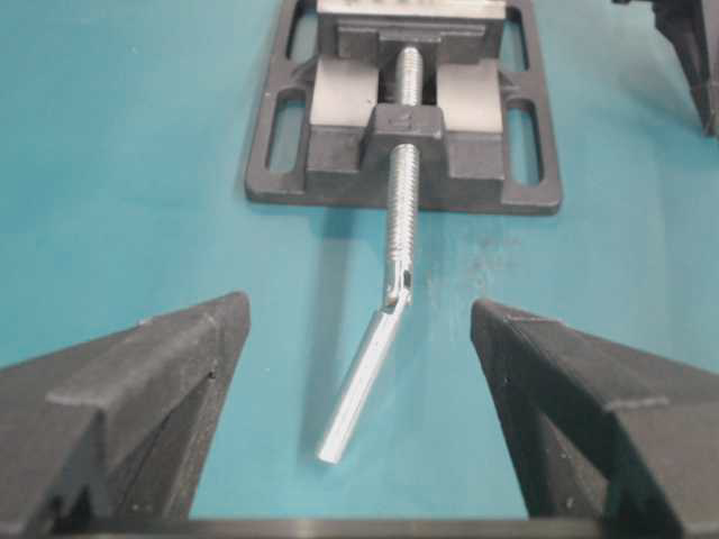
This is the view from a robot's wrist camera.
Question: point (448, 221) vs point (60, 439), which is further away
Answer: point (448, 221)

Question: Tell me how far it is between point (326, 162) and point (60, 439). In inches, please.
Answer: 11.1 inches

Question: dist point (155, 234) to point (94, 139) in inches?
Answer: 3.3 inches

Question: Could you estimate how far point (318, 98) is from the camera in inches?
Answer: 15.3 inches

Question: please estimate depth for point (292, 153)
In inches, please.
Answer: 15.9 inches

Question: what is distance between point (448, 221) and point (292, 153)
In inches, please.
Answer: 3.9 inches

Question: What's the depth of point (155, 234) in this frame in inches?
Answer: 14.4 inches

